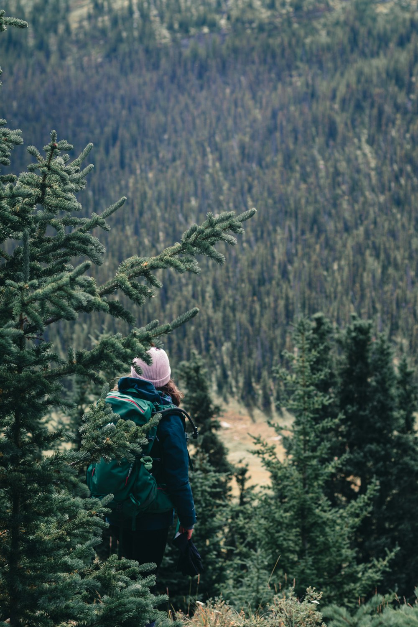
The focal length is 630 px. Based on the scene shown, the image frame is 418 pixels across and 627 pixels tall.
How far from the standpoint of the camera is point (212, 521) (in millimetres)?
20422

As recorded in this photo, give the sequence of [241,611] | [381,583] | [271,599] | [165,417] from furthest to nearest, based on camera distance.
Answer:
[381,583], [271,599], [241,611], [165,417]

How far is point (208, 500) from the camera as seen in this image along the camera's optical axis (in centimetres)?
2041

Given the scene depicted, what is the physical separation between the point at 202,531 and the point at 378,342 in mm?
17303

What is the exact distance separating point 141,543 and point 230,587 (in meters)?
12.0

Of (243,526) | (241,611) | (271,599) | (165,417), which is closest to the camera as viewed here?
(165,417)

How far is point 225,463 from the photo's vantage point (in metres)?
32.2

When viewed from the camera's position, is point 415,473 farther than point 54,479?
Yes

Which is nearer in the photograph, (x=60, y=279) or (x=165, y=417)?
(x=60, y=279)

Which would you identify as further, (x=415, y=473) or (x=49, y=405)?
(x=415, y=473)

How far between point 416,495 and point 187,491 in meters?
28.8

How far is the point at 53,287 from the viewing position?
468 cm

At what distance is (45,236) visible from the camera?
6.19 metres

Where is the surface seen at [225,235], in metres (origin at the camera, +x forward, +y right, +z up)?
(5.98, 0.15, 0.74)

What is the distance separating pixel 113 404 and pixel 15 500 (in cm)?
130

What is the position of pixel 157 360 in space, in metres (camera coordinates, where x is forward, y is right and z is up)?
(6.17, -0.50, -0.46)

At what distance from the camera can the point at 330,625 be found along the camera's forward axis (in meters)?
7.84

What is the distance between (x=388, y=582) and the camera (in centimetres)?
2802

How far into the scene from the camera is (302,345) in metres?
15.6

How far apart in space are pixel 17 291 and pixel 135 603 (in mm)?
2649

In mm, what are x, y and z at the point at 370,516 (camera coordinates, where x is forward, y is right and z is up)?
(30078, 7692, -9688)

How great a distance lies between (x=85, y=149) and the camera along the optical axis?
6684mm

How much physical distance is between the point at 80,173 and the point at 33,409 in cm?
265
